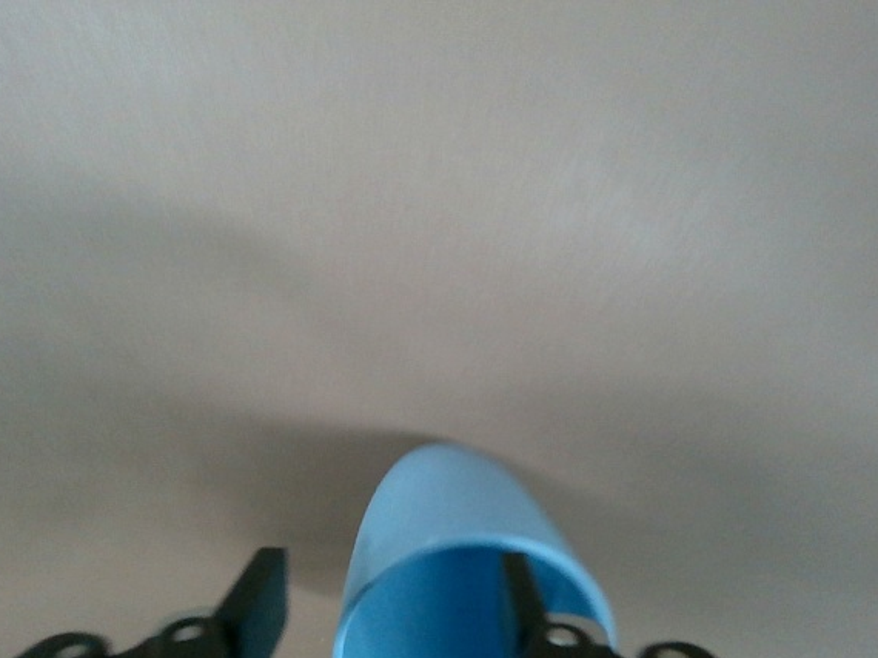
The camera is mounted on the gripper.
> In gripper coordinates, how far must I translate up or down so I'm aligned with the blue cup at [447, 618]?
3.9 cm down.
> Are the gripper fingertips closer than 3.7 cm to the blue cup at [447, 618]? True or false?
False.
